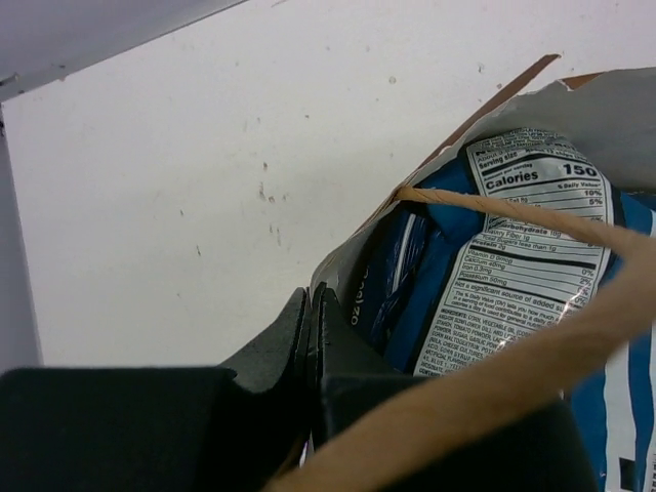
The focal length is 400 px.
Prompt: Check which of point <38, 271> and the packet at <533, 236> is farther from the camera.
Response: point <38, 271>

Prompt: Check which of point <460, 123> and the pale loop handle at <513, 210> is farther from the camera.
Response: point <460, 123>

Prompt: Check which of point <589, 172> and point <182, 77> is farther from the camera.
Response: point <182, 77>

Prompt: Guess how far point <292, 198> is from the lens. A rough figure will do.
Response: around 17in

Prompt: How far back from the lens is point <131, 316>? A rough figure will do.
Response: around 17in

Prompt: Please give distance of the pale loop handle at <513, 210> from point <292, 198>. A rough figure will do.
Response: around 11in

